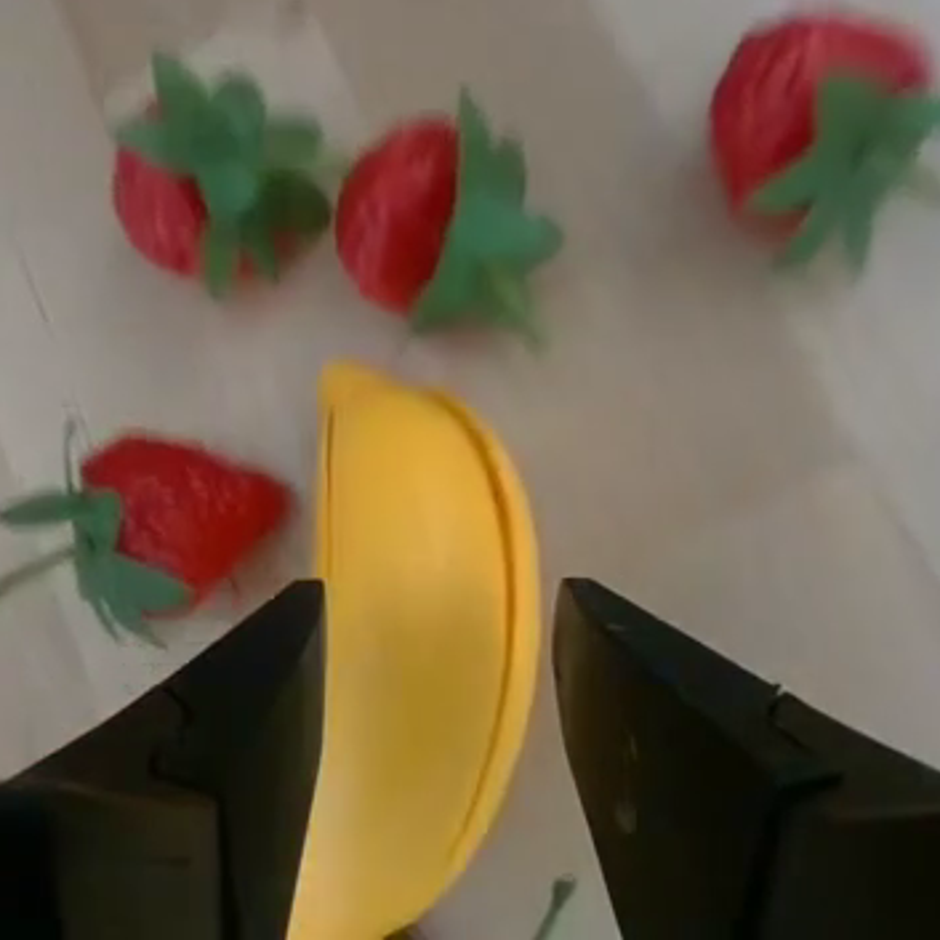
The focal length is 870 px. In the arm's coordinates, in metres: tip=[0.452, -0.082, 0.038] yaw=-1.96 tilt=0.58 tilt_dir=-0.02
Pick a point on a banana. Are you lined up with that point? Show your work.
Banana: pixel (419, 659)
Where the gripper would land: (460, 621)
Error right in the picture ≈ -0.007 m
Error up in the picture ≈ -0.005 m
Picture right, in the arm's axes = (cos(yaw), sin(yaw)) = (cos(-1.96), sin(-1.96)) = (-0.379, -0.925)
Picture up, in the arm's axes = (-sin(yaw), cos(yaw)) = (0.925, -0.379)
Move = error right × picture right + error up × picture up = -0.007 × (-0.379, -0.925) + (-0.005) × (0.925, -0.379) = (-0.002, 0.008) m
Goal = tip + move = (0.452, -0.082) + (-0.002, 0.008) = (0.450, -0.074) m
Distance to move = √((-0.002)² + 0.008²) = 0.008 m
Lined up (within 0.02 m)? 0.008 < 0.02, so yes
